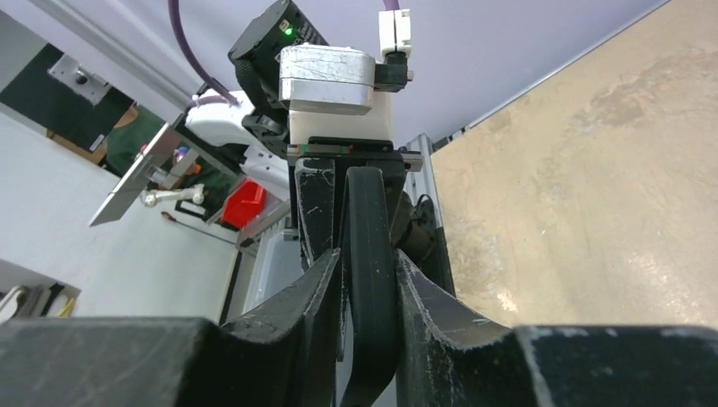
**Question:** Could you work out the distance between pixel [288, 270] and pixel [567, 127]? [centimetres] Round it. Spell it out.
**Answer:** sixty-five centimetres

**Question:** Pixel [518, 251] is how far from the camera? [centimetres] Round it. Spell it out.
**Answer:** fifty centimetres

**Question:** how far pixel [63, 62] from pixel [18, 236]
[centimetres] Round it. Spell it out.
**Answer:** one hundred seventy-eight centimetres

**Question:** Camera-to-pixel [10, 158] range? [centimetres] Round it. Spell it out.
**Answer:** two hundred twenty-eight centimetres

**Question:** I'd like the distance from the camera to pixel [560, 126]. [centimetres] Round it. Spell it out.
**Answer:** fifty-six centimetres

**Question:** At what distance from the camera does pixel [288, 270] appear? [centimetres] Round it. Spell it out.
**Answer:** eighty-eight centimetres

